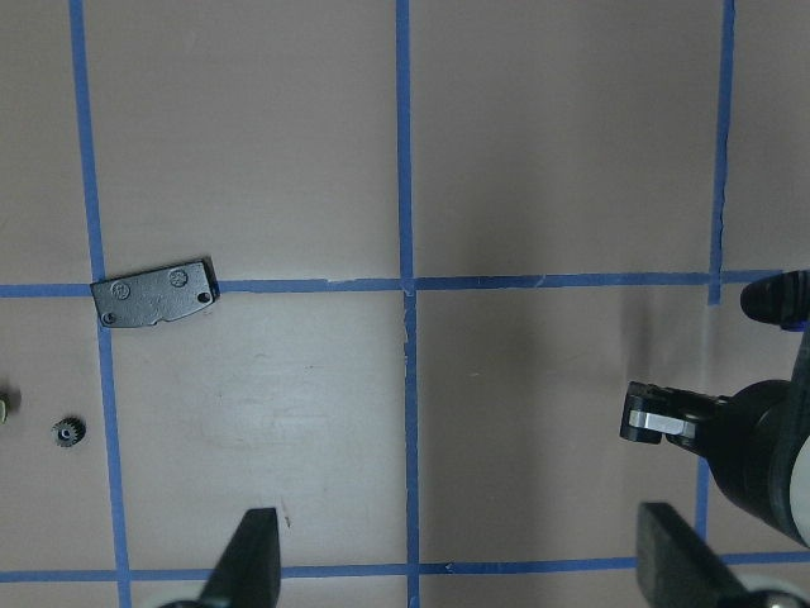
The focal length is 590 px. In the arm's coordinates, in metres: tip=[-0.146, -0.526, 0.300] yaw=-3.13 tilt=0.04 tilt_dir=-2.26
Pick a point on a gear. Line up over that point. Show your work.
Gear: at (68, 431)
Spot straight below the gripper: (417, 346)
Offset right in the picture ~ -0.276 m
Offset up in the picture ~ -0.061 m
Picture right, in the arm's axes = (cos(yaw), sin(yaw)) = (cos(-3.13), sin(-3.13)) = (-1.000, -0.012)
Picture up, in the arm's axes = (-sin(yaw), cos(yaw)) = (0.012, -1.000)
Move = offset right * picture right + offset up * picture up = -0.276 * (-1.000, -0.012) + (-0.061) * (0.012, -1.000) = (0.275, 0.064) m
Target = tip + move = (-0.146, -0.526) + (0.275, 0.064) = (0.129, -0.462) m
Distance to move = sqrt(0.275**2 + 0.064**2) = 0.282 m
Lined up already (within 0.02 m)? 0.282 >= 0.02, so no
